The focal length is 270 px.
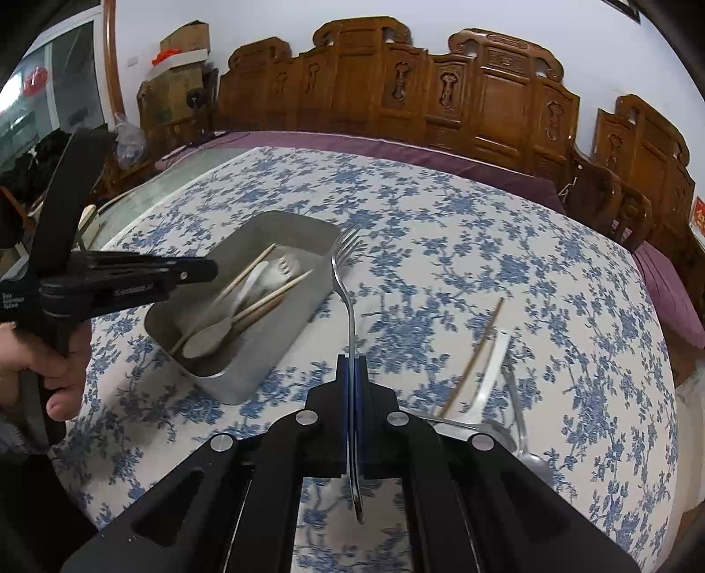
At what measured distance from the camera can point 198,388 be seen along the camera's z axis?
0.215 meters

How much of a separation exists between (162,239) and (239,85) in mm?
1589

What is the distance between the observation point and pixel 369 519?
14.6cm

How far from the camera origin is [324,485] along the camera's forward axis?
165 millimetres

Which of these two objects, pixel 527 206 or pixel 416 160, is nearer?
pixel 527 206

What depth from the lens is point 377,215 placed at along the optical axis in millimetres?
400

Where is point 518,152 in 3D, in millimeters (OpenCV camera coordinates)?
(703, -606, 859)

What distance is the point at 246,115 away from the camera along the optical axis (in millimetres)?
1350

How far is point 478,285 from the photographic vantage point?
0.985ft

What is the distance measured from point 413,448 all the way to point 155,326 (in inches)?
10.06

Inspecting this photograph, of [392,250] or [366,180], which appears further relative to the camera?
[366,180]

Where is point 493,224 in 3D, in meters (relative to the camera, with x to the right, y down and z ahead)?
(0.238, -0.122, 0.397)

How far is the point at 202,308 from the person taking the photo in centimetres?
27.4

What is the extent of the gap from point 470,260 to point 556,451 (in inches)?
9.99

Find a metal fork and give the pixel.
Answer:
(351, 323)

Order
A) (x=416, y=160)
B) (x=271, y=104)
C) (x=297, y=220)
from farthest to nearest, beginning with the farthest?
1. (x=271, y=104)
2. (x=416, y=160)
3. (x=297, y=220)

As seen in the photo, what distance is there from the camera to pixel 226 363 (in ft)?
0.764

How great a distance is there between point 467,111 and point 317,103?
75.8cm

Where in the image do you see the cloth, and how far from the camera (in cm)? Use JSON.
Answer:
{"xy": [484, 247], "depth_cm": 35.2}
